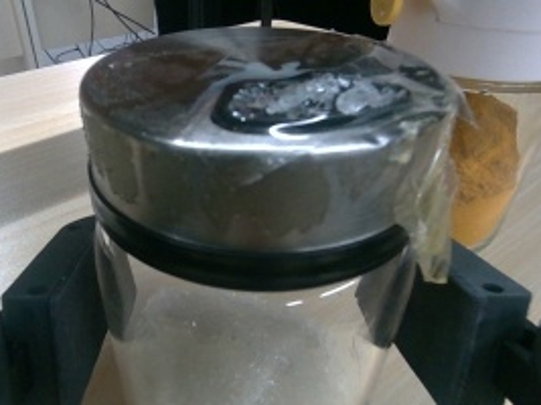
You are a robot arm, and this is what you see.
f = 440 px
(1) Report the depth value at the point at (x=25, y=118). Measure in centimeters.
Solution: I'd say 35.4 centimeters.
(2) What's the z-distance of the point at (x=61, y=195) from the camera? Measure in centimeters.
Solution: Approximately 26.8 centimeters.
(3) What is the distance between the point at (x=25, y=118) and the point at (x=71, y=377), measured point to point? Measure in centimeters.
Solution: Approximately 34.6 centimeters.
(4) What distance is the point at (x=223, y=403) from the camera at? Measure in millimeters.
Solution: Maybe 75 millimeters.
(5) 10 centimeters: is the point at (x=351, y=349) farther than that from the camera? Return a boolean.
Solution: False
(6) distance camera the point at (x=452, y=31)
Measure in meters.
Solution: Maybe 0.187 meters.
